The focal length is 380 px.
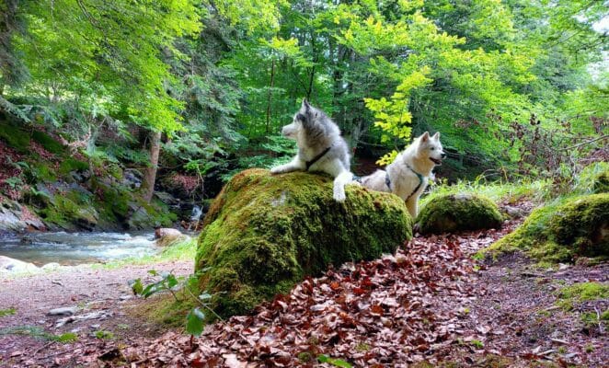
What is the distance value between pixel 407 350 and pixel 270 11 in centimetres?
1174

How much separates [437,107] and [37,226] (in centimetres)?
1683

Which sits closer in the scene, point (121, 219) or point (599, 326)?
point (599, 326)

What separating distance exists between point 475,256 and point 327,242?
78.8 inches

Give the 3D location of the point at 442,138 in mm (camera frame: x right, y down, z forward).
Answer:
(6590, -2182, 18109)

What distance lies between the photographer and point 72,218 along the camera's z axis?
14.3 m

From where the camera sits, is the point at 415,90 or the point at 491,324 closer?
the point at 491,324

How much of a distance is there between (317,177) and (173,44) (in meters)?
12.3

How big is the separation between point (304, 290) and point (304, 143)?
2130mm

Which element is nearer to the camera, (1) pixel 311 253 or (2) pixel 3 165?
(1) pixel 311 253

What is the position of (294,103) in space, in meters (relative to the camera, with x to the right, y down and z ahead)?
(-0.50, -4.14, 19.44)

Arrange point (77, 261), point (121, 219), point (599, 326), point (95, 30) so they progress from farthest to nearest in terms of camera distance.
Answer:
1. point (121, 219)
2. point (77, 261)
3. point (95, 30)
4. point (599, 326)

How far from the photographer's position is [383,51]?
1698 cm

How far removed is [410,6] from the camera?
1820 cm

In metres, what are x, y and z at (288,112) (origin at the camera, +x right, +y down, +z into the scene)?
(-0.82, -3.62, 19.17)

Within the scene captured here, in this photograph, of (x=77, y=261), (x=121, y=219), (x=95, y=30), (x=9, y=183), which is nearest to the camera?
(x=95, y=30)

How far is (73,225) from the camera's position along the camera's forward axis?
14.1 m

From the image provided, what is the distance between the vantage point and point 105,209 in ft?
52.1

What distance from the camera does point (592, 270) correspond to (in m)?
3.67

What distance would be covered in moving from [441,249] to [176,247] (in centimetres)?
785

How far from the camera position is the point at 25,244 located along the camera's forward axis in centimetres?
1145

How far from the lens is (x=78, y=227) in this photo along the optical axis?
14.2 metres

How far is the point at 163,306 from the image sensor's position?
392 cm
